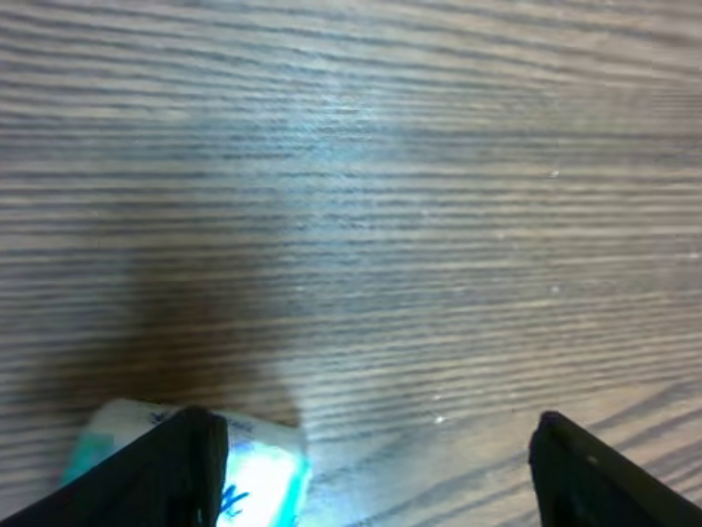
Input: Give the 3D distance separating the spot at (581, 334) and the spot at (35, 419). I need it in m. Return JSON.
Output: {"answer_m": 0.161}
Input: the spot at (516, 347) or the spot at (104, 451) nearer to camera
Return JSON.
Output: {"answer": "spot at (104, 451)"}
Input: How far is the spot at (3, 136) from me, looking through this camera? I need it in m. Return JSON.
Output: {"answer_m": 0.116}
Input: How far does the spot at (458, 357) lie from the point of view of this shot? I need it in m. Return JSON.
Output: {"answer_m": 0.147}
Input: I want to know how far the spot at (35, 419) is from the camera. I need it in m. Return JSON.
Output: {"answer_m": 0.120}
